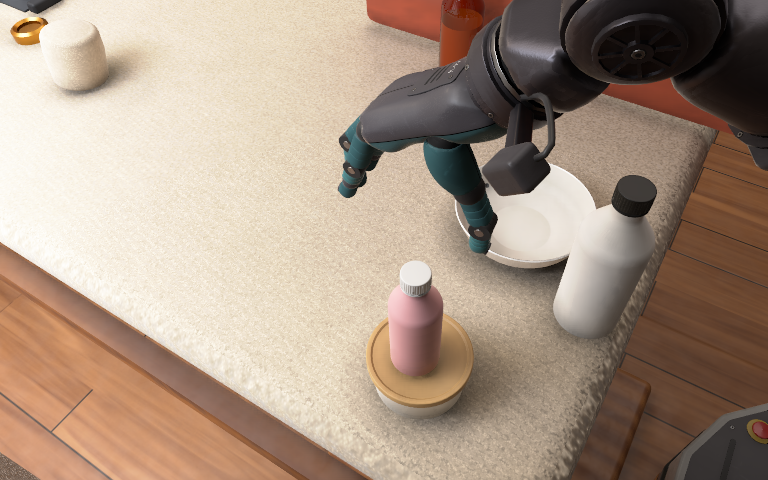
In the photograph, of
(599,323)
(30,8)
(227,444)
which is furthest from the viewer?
(227,444)

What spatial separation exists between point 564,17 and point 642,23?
34mm

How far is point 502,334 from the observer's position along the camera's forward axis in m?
0.714

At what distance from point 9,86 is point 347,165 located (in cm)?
90.9

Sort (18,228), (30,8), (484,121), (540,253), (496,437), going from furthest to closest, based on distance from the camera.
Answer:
(30,8), (18,228), (540,253), (496,437), (484,121)

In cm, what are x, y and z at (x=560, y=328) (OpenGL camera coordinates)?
(21.0, -10.5, -71.6)

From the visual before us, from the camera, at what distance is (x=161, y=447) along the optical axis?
141.7cm

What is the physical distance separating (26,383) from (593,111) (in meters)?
1.482

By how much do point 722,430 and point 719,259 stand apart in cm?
70.8

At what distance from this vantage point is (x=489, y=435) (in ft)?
2.092

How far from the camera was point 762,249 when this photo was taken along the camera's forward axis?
1.722 m

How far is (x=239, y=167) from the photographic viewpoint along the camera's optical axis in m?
0.909

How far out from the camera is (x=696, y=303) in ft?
5.302

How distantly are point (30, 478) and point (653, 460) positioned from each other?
1.392 metres

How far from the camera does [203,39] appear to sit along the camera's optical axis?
1.131 meters

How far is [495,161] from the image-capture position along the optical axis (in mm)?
275

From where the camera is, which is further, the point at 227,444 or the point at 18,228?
the point at 227,444

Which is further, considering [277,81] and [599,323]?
[277,81]

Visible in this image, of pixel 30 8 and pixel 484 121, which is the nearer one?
pixel 484 121

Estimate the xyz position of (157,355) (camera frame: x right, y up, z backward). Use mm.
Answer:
(-299, -153, -796)

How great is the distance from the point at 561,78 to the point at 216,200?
0.663 metres

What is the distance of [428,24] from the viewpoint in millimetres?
1076

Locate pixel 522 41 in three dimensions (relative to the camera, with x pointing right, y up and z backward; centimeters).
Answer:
(6.9, 9.8, -29.9)
